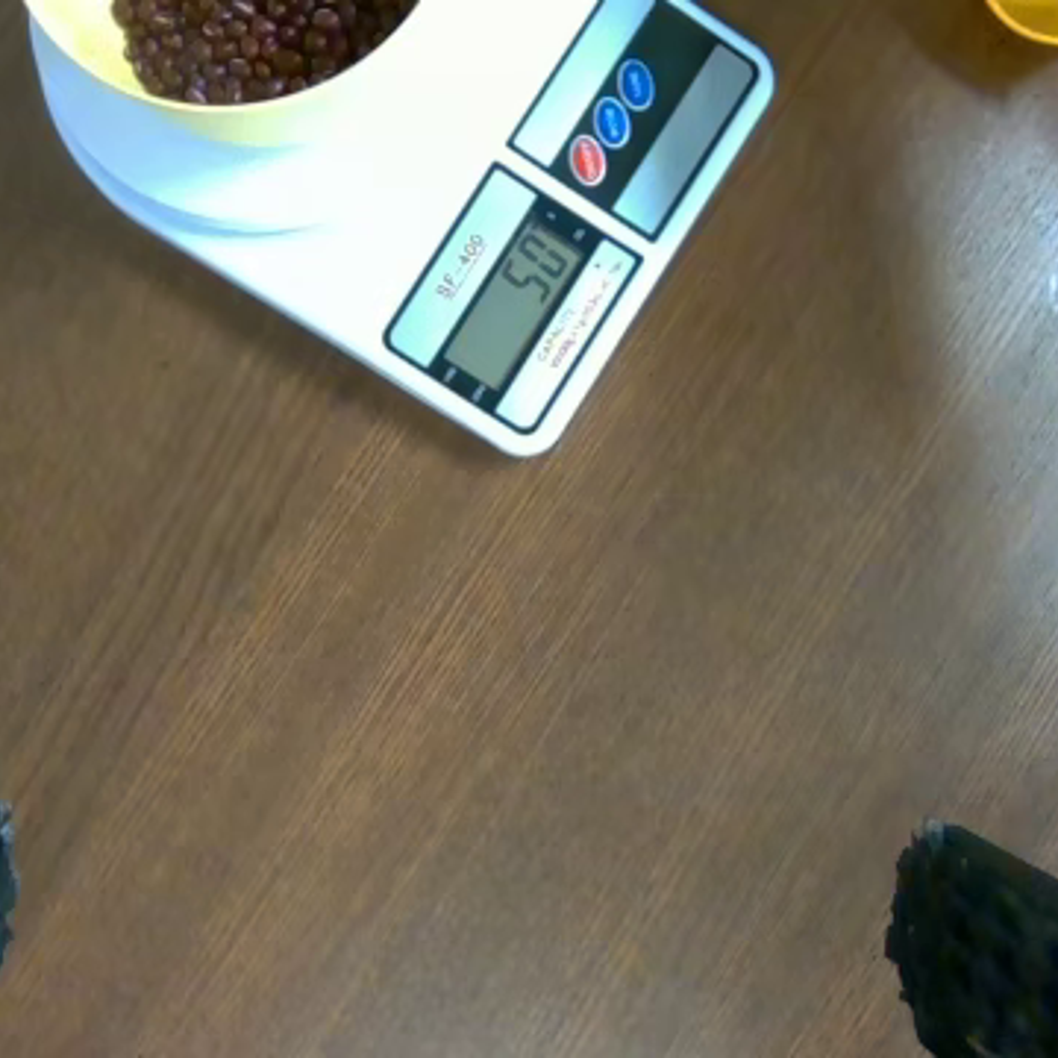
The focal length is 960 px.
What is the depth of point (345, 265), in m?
0.293
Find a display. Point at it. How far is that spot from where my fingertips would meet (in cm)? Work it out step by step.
Where the fingertips would meet: at (459, 869), depth ≈ 9.5 cm
Display: at (536, 268), depth ≈ 29.6 cm
Forward = object depth - fingertip depth = 29.6 - 9.5 = 20.1 cm
Right of the fingertips ≈ 2.2 cm
Down from the fingertips ≈ -11.5 cm
Distance = √(forward² + right² + down²) = √(20.1² + 2.2² + (-11.5)²) = 23.3 cm
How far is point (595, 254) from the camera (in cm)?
29.7
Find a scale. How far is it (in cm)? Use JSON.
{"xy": [456, 245], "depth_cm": 29.4}
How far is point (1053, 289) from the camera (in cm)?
30.9
